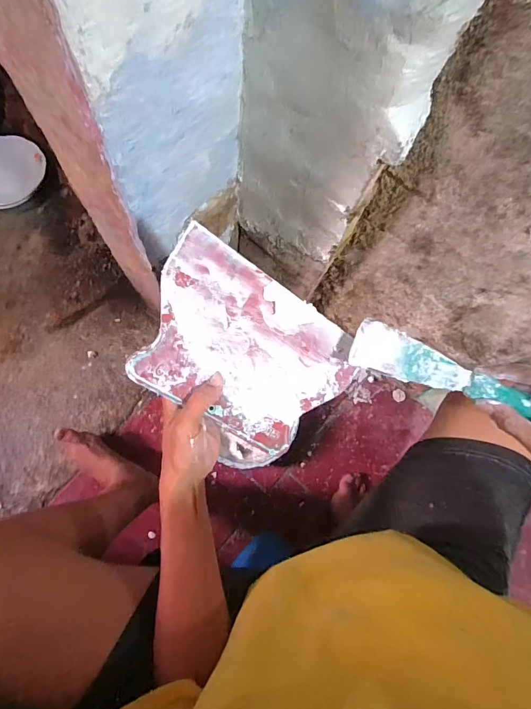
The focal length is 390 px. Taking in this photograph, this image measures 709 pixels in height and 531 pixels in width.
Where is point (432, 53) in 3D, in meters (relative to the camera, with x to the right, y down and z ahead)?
(0.128, -0.233, 0.308)

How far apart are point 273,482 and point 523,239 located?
1.865 ft

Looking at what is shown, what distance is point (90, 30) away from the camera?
0.240 metres

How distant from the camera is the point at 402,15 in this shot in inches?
11.17

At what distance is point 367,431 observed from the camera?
2.661ft

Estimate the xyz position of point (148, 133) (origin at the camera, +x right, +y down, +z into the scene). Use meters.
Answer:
(-0.108, -0.203, 0.346)

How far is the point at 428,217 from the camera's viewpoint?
1.512 feet

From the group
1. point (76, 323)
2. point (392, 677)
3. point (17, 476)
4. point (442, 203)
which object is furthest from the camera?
point (76, 323)

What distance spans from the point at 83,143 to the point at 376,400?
0.686 metres

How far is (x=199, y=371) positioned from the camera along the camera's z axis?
34.9cm

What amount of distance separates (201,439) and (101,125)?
0.275 metres

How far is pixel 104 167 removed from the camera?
363 mm

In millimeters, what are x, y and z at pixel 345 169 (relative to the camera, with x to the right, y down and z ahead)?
(84, -197, 416)

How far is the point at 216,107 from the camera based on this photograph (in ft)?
1.291

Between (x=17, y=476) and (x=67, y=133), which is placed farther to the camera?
(x=17, y=476)

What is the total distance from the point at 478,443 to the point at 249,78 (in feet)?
1.707

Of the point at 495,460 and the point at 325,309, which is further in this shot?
the point at 325,309

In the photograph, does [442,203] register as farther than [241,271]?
Yes

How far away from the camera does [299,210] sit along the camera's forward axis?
524 mm

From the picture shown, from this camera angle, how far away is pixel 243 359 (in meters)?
0.361

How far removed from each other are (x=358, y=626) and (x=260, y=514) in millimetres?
459

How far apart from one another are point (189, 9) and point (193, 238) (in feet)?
0.546

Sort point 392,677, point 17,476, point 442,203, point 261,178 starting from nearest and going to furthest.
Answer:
point 392,677
point 442,203
point 261,178
point 17,476
